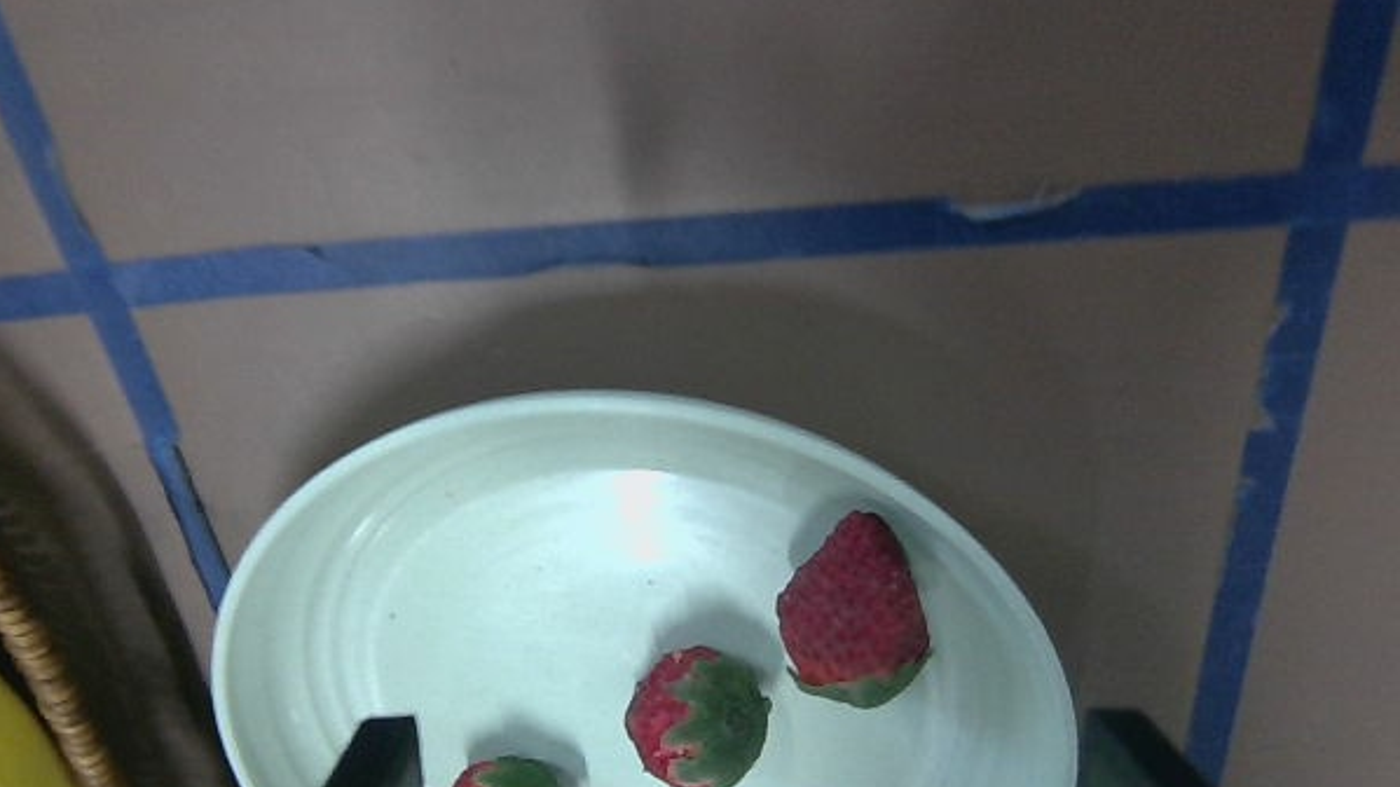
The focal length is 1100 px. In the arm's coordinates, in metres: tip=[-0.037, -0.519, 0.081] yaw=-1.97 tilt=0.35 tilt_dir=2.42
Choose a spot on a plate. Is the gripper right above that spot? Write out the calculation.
Plate: at (492, 567)
Spot straight below the gripper: (771, 483)
Offset right in the image ≈ -0.063 m
Offset up in the image ≈ -0.030 m
Image right, in the arm's axes = (cos(yaw), sin(yaw)) = (cos(-1.97), sin(-1.97)) = (-0.389, -0.921)
Image up, in the arm's axes = (-sin(yaw), cos(yaw)) = (0.921, -0.389)
Move = offset right × image right + offset up × image up = -0.063 × (-0.389, -0.921) + (-0.030) × (0.921, -0.389) = (-0.003, 0.070) m
New position = tip + move = (-0.037, -0.519) + (-0.003, 0.070) = (-0.040, -0.449) m
Distance to move = √((-0.003)² + 0.070²) = 0.070 m
Lined up (within 0.02 m)? 0.070 ≥ 0.02, so no
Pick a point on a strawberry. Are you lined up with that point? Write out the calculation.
Strawberry: at (851, 617)
Spot straight below the gripper: (771, 483)
Offset right in the image ≈ 0.016 m
Offset up in the image ≈ -0.016 m
Image right, in the arm's axes = (cos(yaw), sin(yaw)) = (cos(-1.97), sin(-1.97)) = (-0.389, -0.921)
Image up, in the arm's axes = (-sin(yaw), cos(yaw)) = (0.921, -0.389)
Move = offset right × image right + offset up × image up = 0.016 × (-0.389, -0.921) + (-0.016) × (0.921, -0.389) = (-0.021, -0.009) m
New position = tip + move = (-0.037, -0.519) + (-0.021, -0.009) = (-0.058, -0.528) m
Distance to move = √((-0.021)² + (-0.009)²) = 0.023 m
Lined up (within 0.02 m)? 0.023 ≥ 0.02, so no
